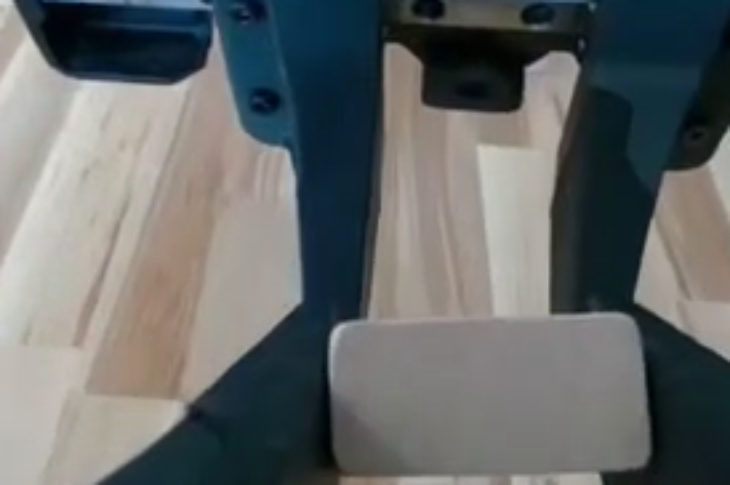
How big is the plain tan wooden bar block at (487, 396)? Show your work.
Real span ≈ 3.1 cm
Edges: (332, 401), (646, 391)
Span in pixels = √((646 − 332)² + (401 − 391)²) = 314 px
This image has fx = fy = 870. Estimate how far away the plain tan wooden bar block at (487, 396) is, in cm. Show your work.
Distance from the camera = focal length × real span / span in pixels = 870 × 3.1 / 314 = 8.6 cm
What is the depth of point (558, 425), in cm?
8.5
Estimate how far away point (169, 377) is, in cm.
35.3
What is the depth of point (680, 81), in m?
0.142
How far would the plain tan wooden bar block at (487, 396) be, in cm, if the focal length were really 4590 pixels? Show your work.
Distance from the camera = focal length × real span / span in pixels = 4590 × 3.1 / 314 = 45.3 cm
